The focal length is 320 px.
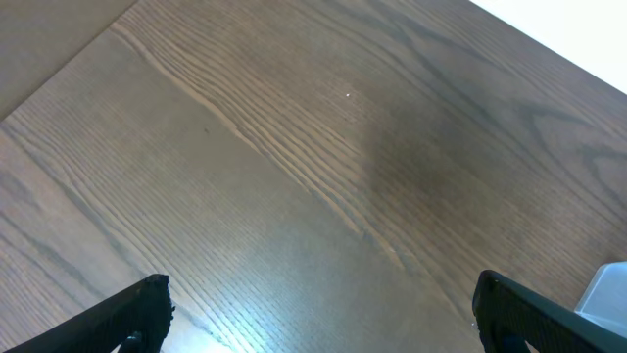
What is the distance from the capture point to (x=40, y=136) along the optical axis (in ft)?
1.310

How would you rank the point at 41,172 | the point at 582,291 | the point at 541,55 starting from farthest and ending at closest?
the point at 541,55 → the point at 41,172 → the point at 582,291

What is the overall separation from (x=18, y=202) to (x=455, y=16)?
610 mm

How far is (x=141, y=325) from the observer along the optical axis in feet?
0.265

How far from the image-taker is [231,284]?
0.353 metres

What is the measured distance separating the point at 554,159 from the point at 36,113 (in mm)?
657

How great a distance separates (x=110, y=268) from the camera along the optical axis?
0.359m

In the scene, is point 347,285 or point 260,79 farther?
point 260,79

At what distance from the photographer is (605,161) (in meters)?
0.383

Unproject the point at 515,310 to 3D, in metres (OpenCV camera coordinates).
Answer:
(0.048, 0.032, 0.075)

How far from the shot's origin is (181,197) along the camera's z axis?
1.241ft

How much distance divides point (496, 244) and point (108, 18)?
0.589 m

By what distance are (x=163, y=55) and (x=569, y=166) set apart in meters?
0.539

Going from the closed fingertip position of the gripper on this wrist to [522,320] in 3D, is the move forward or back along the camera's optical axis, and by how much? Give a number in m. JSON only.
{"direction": "back", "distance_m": 0.022}

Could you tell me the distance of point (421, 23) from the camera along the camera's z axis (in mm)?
436

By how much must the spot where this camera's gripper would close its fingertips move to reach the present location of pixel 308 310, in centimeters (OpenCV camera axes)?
(-0.7, 11.2, 25.1)

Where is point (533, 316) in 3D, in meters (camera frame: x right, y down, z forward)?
(0.048, 0.031, 0.069)

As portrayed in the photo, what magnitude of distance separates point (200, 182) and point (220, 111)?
95mm

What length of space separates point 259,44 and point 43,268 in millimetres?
374

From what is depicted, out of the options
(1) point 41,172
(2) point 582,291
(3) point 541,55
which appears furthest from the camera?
(3) point 541,55

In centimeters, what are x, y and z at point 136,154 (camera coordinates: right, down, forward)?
(-22.2, -2.8, 39.2)

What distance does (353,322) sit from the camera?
0.343 meters

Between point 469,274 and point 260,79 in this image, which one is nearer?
point 469,274

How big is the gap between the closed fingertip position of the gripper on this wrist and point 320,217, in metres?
0.276

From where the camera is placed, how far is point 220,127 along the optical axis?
400mm

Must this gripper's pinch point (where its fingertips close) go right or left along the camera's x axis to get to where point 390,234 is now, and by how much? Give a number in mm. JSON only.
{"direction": "right", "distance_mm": 87}

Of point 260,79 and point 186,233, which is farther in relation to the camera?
point 260,79
